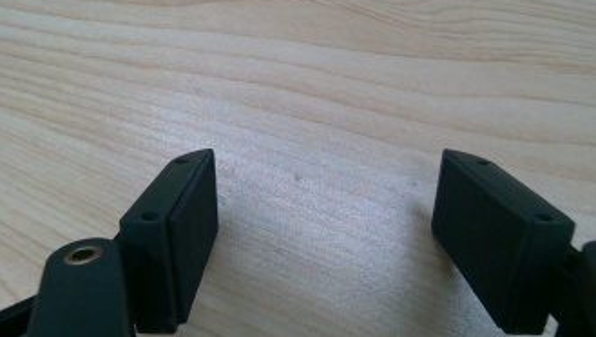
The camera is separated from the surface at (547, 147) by 4.7 inches.
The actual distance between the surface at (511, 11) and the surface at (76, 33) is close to 6.4 inches.
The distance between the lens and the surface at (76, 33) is 5.6 inches.
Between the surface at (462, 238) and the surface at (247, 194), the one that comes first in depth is the surface at (462, 238).
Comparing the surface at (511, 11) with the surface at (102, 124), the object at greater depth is the surface at (511, 11).
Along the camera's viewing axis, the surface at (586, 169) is 4.5 inches out.
